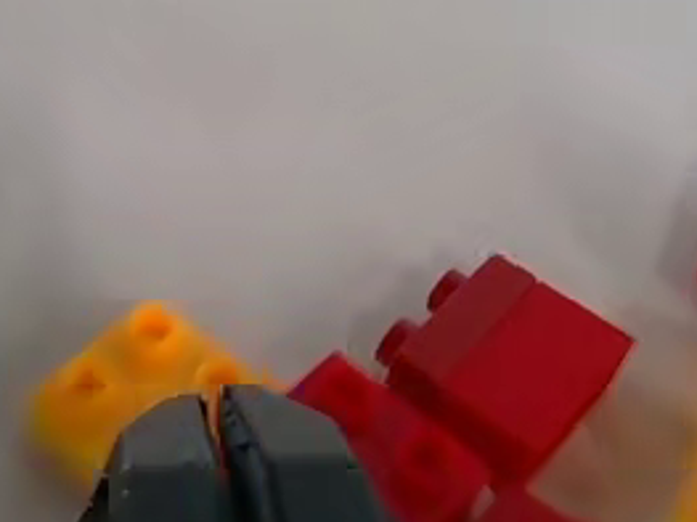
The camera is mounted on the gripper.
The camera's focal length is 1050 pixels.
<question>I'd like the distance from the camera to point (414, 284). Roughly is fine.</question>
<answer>193 mm</answer>
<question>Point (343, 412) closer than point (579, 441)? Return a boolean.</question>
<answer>true</answer>
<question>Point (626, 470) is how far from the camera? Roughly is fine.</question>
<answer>176 mm</answer>
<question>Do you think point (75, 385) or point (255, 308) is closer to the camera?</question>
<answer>point (75, 385)</answer>
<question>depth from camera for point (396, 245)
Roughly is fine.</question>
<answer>197 mm</answer>
